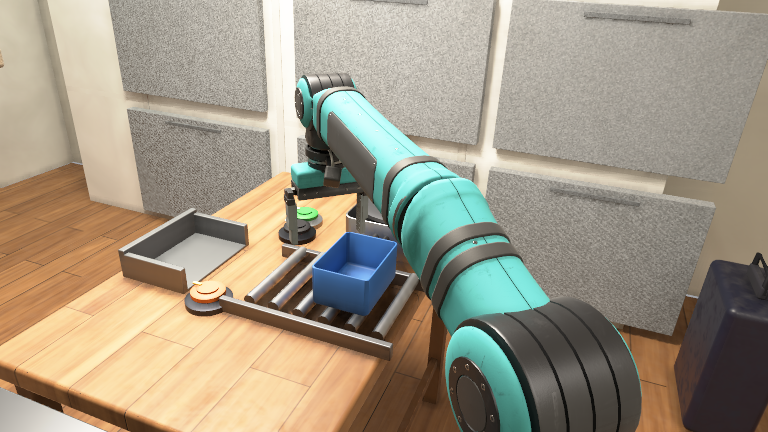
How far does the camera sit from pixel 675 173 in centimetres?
209.9

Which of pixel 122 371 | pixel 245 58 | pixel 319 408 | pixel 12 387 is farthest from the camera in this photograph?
pixel 245 58

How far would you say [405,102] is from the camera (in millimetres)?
2389

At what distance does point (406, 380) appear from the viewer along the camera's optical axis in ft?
7.004

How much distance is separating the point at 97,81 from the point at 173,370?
104.13 inches

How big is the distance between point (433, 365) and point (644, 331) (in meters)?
1.197

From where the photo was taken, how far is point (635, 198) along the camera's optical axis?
2.192 meters

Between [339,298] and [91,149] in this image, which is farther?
[91,149]

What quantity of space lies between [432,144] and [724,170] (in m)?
1.171

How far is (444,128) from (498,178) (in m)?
0.327

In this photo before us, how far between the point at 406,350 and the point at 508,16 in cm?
144.6

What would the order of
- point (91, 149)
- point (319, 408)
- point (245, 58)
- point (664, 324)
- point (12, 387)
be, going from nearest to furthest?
point (319, 408), point (12, 387), point (664, 324), point (245, 58), point (91, 149)

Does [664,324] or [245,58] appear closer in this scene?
[664,324]

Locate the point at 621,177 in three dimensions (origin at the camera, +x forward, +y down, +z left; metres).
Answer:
(2.227, -0.161, -0.991)

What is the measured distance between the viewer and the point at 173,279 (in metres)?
1.211

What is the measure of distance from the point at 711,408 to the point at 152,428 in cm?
185.2

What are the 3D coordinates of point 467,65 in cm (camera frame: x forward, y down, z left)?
(222.6, -62.8, -34.8)

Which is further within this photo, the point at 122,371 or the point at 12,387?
the point at 12,387

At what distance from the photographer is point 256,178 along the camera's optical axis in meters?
2.866

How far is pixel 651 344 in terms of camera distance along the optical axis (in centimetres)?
240.6

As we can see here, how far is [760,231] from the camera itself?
2.547 metres

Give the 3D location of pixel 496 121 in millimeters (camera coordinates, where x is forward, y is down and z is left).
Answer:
(2274, -403, -480)

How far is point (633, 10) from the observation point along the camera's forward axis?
6.345 feet
